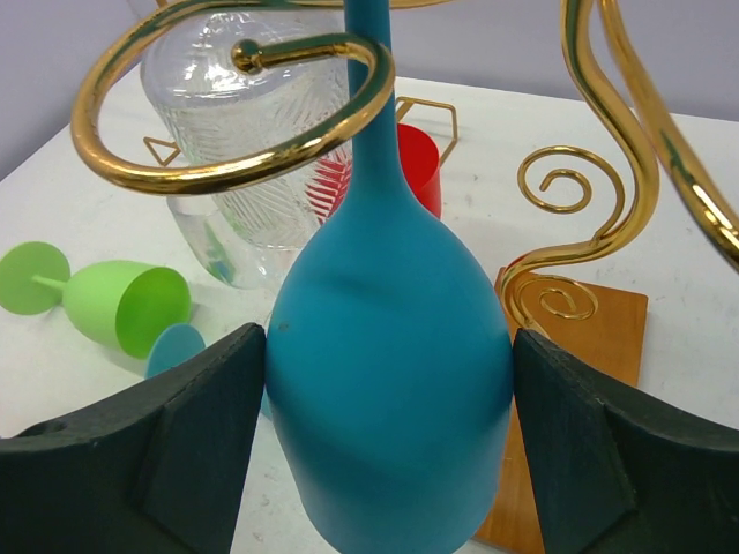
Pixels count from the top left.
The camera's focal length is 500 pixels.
I'm wondering how far pixel (x=663, y=353) is from pixel (x=300, y=279).
A: 28in B: 14in
Answer:
B
Please report the distance between the lens and pixel (x=663, y=353).
A: 15in B: 8in
Answer:
A
As seen in the photo, which lies farther from the camera: pixel (x=687, y=414) or pixel (x=65, y=73)?
A: pixel (x=65, y=73) B: pixel (x=687, y=414)
Answer:
A
Guess how far pixel (x=280, y=513) is from the lens.
A: 14in B: 21in C: 10in D: 7in
Answer:
A
How far is pixel (x=465, y=367) from where the picture was taken?
A: 9in B: 5in C: 17in
Answer:
B
Which one is closer to the lens, pixel (x=455, y=171) or pixel (x=300, y=279), in this image?
A: pixel (x=455, y=171) B: pixel (x=300, y=279)
Answer:
B
